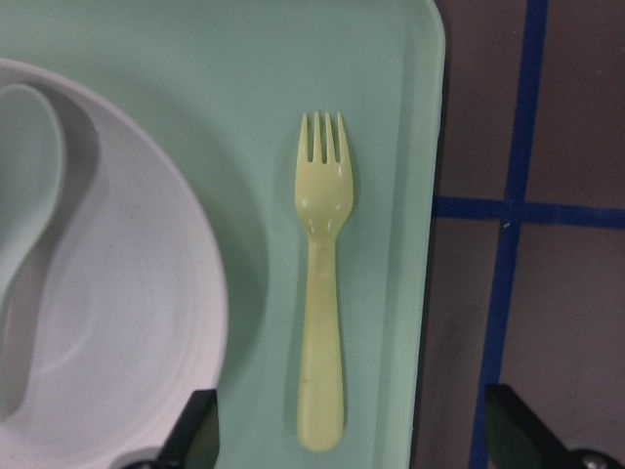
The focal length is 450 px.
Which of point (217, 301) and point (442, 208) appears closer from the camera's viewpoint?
point (217, 301)

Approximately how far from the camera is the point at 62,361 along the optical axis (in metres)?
0.205

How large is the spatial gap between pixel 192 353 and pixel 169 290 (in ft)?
0.097

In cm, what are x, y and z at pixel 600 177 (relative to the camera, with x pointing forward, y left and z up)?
(21.3, -13.5, 2.8)

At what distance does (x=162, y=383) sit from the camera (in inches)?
8.01

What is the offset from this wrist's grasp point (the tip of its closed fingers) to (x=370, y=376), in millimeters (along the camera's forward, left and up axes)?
(57, -15, -9)

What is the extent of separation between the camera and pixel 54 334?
203 millimetres

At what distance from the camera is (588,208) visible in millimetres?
214

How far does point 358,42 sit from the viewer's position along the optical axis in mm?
201

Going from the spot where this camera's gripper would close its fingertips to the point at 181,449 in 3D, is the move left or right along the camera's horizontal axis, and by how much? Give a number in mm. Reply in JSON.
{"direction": "left", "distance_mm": 45}

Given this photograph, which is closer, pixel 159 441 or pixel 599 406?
pixel 159 441

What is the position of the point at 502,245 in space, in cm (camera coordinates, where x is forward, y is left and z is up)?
(21.5, -8.9, -0.5)

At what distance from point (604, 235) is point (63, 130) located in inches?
9.79

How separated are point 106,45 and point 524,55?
186mm

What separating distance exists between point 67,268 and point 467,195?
0.603 feet

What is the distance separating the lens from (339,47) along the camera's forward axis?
20.1 centimetres

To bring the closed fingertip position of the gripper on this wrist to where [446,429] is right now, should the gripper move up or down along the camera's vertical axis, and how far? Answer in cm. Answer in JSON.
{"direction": "down", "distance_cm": 3.8}

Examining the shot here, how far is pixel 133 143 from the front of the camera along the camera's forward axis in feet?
0.599

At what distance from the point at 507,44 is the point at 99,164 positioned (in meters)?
0.188

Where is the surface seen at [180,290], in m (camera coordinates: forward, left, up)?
(0.201, 0.059, -0.024)

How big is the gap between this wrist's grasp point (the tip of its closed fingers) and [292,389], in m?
0.063

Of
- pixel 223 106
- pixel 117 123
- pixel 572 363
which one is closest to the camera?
pixel 117 123

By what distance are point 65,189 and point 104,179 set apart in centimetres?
1.8

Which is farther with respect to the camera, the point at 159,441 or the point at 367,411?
the point at 367,411

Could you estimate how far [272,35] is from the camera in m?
0.199

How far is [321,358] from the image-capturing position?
20.8 centimetres

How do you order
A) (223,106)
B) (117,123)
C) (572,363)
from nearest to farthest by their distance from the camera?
(117,123), (223,106), (572,363)
